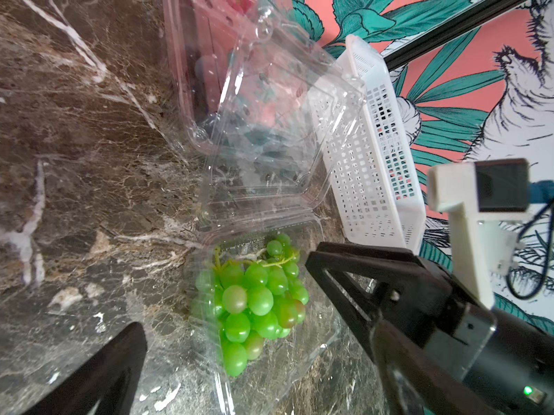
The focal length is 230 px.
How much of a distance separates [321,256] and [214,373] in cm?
13.9

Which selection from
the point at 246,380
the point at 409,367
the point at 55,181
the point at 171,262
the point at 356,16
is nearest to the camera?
the point at 409,367

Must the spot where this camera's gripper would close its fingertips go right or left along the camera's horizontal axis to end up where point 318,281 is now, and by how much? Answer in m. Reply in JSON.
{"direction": "right", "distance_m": 0.038}

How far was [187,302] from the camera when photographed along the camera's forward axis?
196 millimetres

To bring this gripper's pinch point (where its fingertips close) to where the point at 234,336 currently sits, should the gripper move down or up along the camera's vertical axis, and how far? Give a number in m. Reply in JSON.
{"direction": "down", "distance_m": 0.038}

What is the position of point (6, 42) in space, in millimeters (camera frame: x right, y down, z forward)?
(-170, -97, 129)

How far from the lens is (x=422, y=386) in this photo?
0.242ft

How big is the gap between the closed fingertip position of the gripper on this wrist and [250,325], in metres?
0.088

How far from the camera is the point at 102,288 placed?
150 mm

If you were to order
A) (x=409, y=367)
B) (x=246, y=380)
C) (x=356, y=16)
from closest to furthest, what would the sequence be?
(x=409, y=367) → (x=246, y=380) → (x=356, y=16)

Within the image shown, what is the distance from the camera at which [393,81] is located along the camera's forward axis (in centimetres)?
65.3

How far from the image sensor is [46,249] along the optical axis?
5.16 inches

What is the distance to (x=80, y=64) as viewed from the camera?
0.522 feet

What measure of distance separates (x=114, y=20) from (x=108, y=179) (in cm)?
13.2

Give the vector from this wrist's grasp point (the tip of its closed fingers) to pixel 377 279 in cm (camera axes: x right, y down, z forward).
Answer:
(7.3, -0.5, 6.2)

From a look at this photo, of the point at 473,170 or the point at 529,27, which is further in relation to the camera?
the point at 529,27

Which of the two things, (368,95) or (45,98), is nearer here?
(45,98)

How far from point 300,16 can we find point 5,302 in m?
0.575

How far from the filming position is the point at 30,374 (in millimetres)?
119

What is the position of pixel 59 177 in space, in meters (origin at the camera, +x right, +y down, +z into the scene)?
(-0.144, -0.018, 0.141)

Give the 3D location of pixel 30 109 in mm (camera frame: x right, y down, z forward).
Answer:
(-158, -59, 134)

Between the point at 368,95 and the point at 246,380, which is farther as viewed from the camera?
the point at 368,95

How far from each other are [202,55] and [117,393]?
183mm

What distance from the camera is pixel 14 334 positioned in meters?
0.116

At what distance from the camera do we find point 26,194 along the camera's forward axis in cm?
12.7

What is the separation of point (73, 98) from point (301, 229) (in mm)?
288

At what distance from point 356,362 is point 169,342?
0.348 metres
